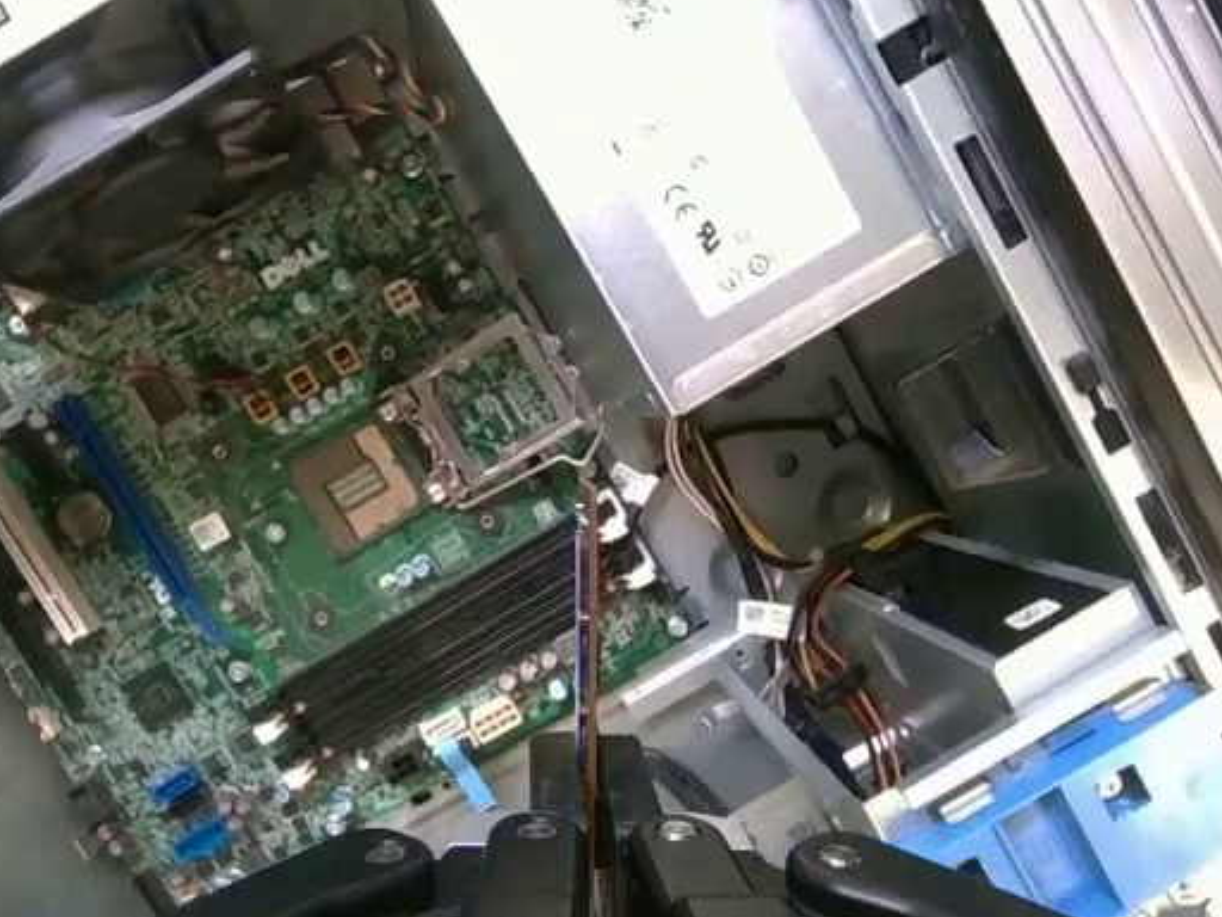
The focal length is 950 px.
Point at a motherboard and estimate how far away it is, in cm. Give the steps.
Position in the image: (244, 507)
Edges: (9, 682), (564, 364)
Apparent size = sqrt((564 - 9)**2 + (682 - 364)**2) = 640 px
Physical size ~ 25.1 cm
Depth = focal length * physical size / apparent size = 950 * 25.1 / 640 = 37.3 cm
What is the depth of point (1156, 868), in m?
0.225
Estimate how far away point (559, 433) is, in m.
0.341
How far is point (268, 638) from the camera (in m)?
0.371
